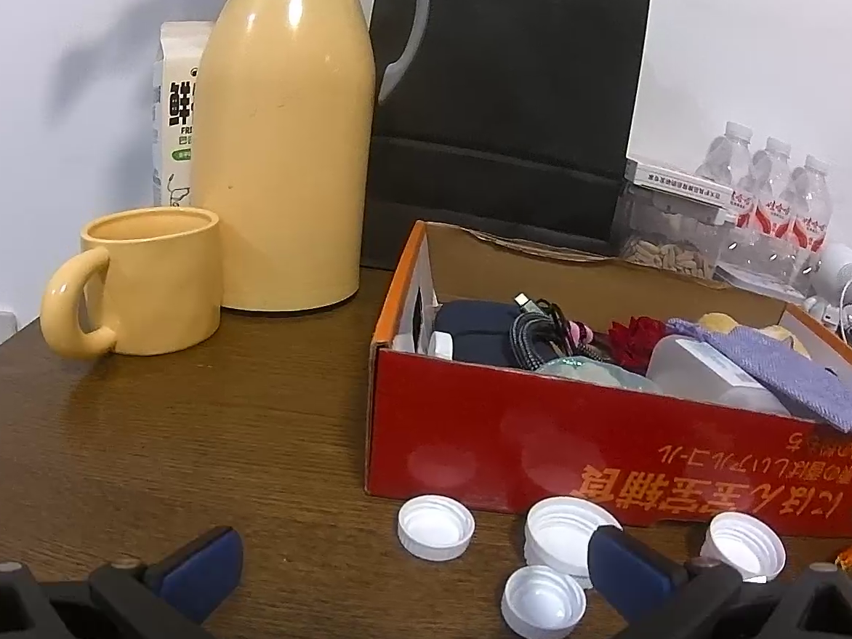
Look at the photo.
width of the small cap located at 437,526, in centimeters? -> 3.0 centimeters, roughly.
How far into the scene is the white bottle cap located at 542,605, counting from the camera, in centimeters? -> Maybe 17.6 centimeters.
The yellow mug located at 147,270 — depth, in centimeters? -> Somewhere near 28.4 centimeters.
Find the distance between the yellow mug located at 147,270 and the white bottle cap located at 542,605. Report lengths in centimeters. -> Just about 27.1 centimeters.
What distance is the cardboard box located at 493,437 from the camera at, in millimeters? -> Looks like 205 millimeters.
